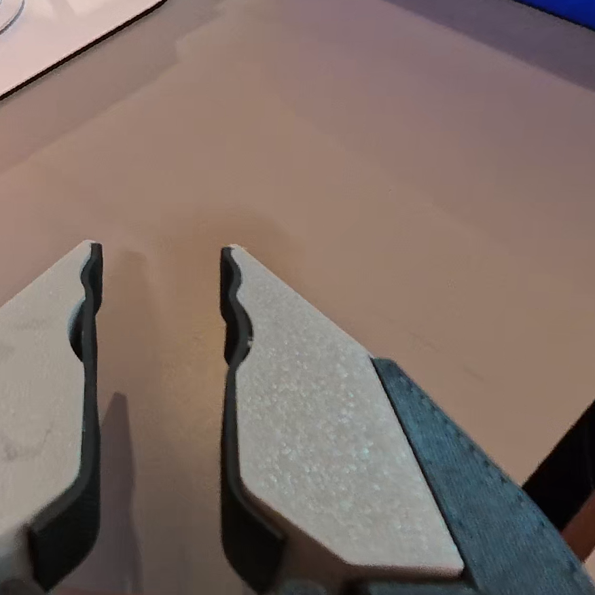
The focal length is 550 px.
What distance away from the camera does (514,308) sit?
0.208m

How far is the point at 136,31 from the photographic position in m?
0.281

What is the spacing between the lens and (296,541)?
68mm

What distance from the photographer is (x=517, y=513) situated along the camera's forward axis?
0.254ft

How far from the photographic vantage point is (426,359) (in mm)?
194

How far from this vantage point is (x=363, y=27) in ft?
0.950

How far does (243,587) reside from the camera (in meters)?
0.150
